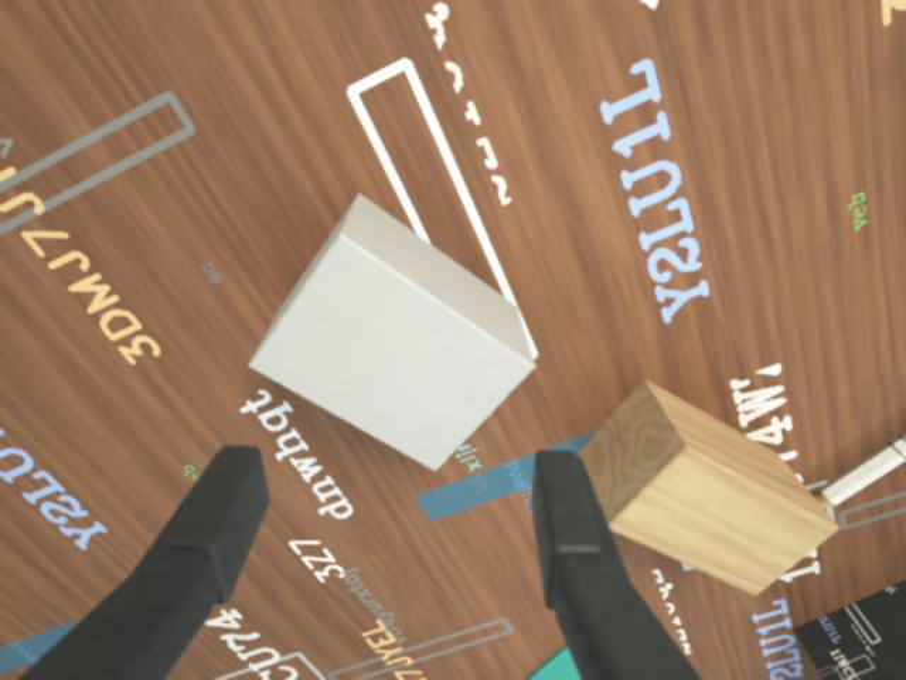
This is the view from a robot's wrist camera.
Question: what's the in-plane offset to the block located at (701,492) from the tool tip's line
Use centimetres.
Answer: right by 10.4 centimeters; down by 9.0 centimeters

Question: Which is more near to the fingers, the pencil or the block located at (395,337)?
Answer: the block

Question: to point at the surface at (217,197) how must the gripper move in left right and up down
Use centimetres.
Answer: left by 8.0 centimeters; up by 1.4 centimeters

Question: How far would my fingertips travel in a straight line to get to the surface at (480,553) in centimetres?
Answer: 22.4 centimeters

